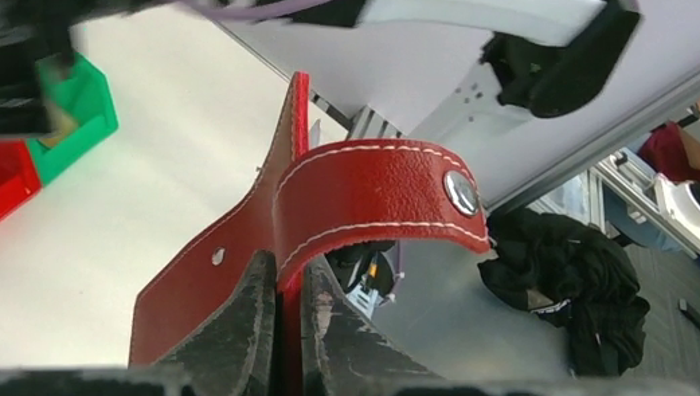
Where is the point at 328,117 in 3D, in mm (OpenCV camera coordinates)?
(-37, -129, 923)

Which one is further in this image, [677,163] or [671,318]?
[671,318]

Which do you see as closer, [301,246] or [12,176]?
[301,246]

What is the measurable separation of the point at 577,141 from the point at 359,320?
90.7 cm

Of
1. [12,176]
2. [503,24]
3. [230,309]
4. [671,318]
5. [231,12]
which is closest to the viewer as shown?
[230,309]

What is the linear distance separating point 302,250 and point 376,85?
0.869m

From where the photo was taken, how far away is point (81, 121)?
62.1 centimetres

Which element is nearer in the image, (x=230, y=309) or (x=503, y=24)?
(x=230, y=309)

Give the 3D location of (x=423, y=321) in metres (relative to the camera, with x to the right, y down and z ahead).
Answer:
(0.098, 0.168, 0.809)

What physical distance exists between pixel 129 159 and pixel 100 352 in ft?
0.745

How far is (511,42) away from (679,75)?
455 millimetres

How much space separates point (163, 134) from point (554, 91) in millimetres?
445

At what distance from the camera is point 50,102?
10.90 inches

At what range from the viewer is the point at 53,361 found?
49.3cm

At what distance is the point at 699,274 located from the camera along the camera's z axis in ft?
12.535

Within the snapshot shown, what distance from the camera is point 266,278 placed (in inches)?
4.58

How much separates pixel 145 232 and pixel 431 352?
1.338 feet

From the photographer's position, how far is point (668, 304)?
3.328m

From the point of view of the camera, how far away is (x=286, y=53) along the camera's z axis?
0.938m

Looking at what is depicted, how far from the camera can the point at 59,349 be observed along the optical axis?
0.501 meters

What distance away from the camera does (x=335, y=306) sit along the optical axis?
10.2 centimetres

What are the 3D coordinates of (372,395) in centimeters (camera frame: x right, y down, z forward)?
(0.1, 1.2, 3.5)

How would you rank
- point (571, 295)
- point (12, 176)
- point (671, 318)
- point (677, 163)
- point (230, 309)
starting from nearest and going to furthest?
1. point (230, 309)
2. point (12, 176)
3. point (571, 295)
4. point (677, 163)
5. point (671, 318)
